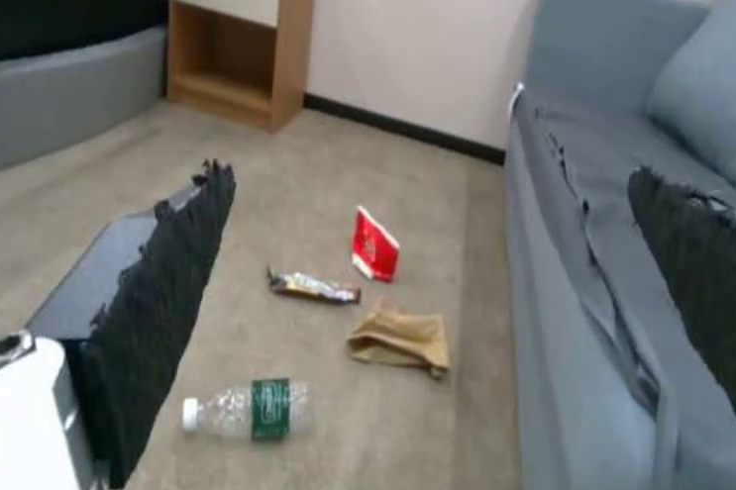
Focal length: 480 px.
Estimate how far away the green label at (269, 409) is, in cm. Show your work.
Actual size ≈ 5.3 cm
Opposite edges: (252, 409), (289, 409)
Size in pixels = 289 − 252 = 37 px
Depth = focal length × actual size / size in pixels = 480 × 5.3 / 37 = 68.8 cm
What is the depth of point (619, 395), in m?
0.437
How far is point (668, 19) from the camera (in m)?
1.528
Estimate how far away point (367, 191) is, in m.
1.469
